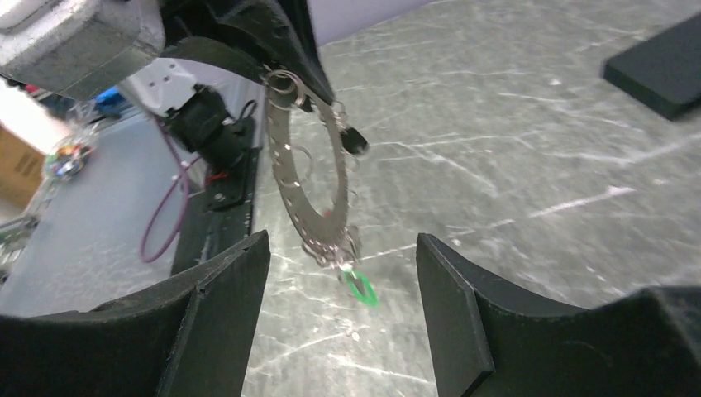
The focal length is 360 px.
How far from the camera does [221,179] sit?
573 millimetres

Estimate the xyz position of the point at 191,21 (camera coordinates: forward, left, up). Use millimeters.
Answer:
(160, 74, 79)

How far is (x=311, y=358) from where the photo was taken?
1.187 ft

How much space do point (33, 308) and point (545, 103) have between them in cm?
81.4

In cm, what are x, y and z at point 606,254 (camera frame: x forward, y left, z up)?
(32.2, -22.6, -5.2)

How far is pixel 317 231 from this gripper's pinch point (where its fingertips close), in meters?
0.082

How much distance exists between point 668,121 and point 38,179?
10.064 feet

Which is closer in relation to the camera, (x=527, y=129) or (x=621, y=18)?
(x=527, y=129)

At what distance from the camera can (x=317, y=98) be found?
0.244 meters

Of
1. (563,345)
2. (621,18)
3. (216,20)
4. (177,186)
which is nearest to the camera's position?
(563,345)

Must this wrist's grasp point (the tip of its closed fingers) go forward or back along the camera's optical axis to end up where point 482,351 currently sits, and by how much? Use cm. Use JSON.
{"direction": "back", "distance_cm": 7.8}

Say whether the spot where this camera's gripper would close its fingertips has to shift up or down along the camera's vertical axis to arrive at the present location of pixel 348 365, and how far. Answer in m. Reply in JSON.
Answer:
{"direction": "down", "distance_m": 0.144}

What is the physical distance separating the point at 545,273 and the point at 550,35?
37.0cm

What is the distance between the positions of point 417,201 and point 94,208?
2.042 ft

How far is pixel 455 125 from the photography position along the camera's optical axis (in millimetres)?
477

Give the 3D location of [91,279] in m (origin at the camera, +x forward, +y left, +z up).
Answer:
(0.554, 0.415, -0.128)

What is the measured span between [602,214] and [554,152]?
8.9 cm

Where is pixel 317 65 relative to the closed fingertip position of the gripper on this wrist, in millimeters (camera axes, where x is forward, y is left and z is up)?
(86, 21, 105)

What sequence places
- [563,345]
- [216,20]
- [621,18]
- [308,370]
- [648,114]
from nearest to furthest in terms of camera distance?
[563,345] → [216,20] → [308,370] → [648,114] → [621,18]

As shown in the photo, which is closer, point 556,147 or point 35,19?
point 35,19

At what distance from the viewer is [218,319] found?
0.094m

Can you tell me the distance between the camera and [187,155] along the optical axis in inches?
26.05

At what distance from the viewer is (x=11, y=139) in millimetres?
2222

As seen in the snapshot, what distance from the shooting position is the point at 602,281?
31.1cm

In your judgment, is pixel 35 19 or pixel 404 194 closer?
pixel 35 19

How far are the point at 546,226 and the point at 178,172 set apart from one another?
582 mm

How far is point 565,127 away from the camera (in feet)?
1.366
